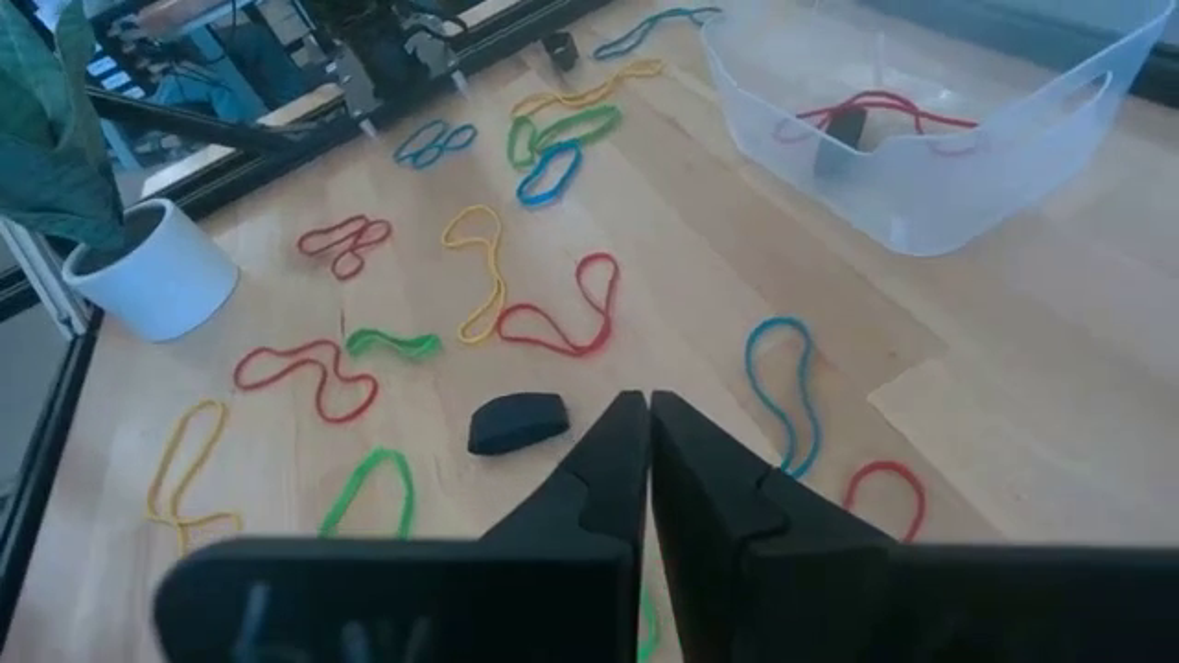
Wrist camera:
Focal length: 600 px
**Question:** Approaching the red strip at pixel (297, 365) to sweep it apart from the small black block at pixel (518, 420): come at it from the right or left, in camera terms?
A. right
B. left
**Answer:** A.

**Question:** To centre the red strip, which direction would be productive to pan, right or left?
A. left
B. right
**Answer:** A.

